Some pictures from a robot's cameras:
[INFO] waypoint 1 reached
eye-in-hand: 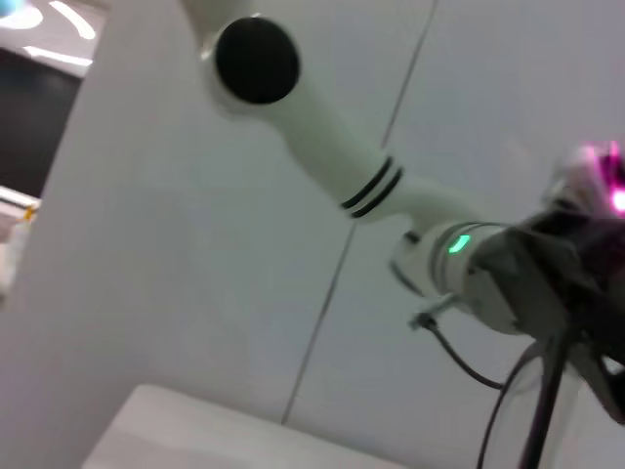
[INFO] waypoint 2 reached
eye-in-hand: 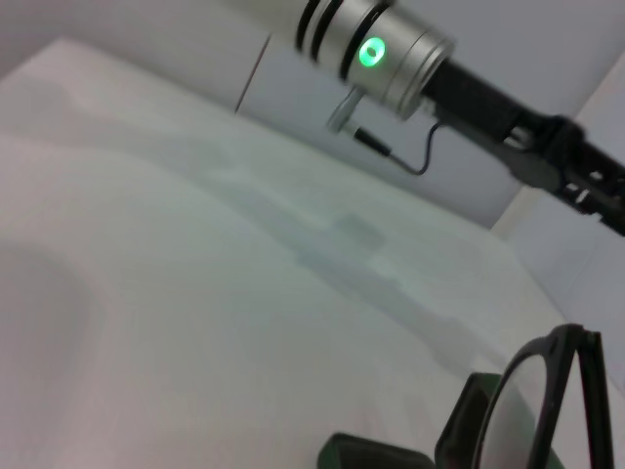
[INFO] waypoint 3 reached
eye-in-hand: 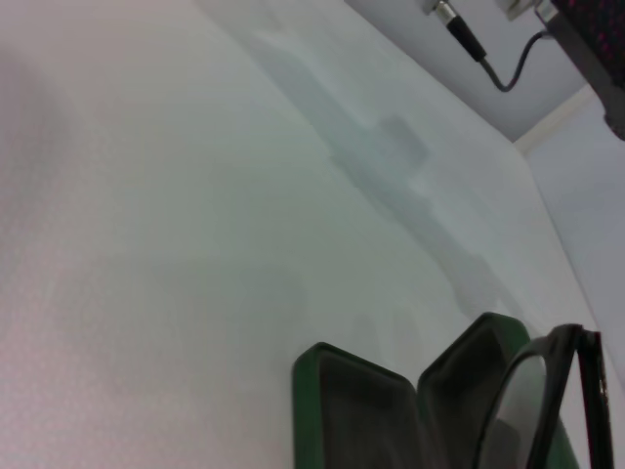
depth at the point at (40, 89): 25 cm
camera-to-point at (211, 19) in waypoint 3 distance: 40 cm
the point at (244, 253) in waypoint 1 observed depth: 72 cm
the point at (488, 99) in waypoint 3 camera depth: 70 cm
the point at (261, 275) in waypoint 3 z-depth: 28 cm
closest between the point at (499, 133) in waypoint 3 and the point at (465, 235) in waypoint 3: the point at (465, 235) in waypoint 3
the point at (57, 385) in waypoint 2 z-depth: 25 cm
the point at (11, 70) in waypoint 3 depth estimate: 25 cm
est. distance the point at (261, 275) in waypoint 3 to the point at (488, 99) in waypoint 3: 51 cm
